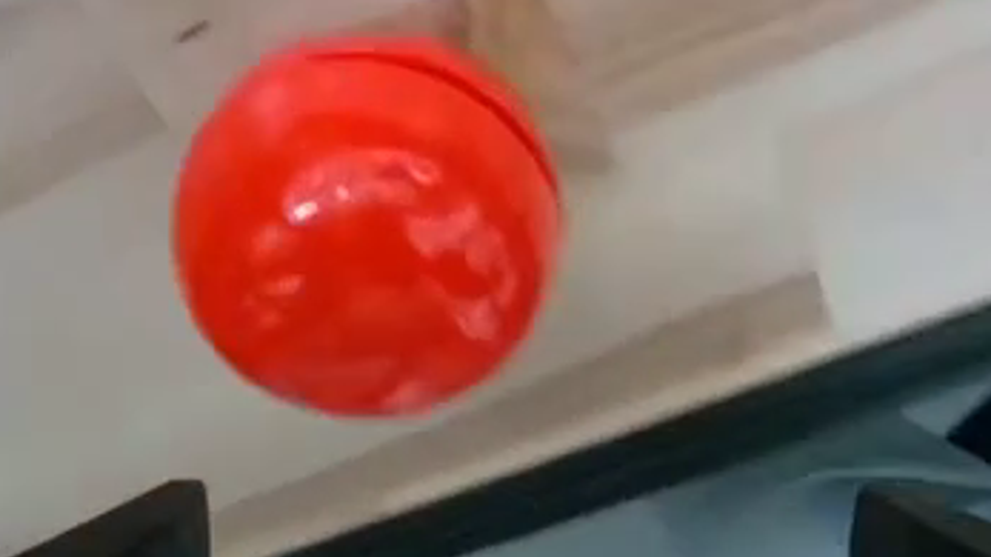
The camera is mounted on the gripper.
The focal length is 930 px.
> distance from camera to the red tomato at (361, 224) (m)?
0.121 m
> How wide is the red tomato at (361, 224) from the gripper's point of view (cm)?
5.6 cm
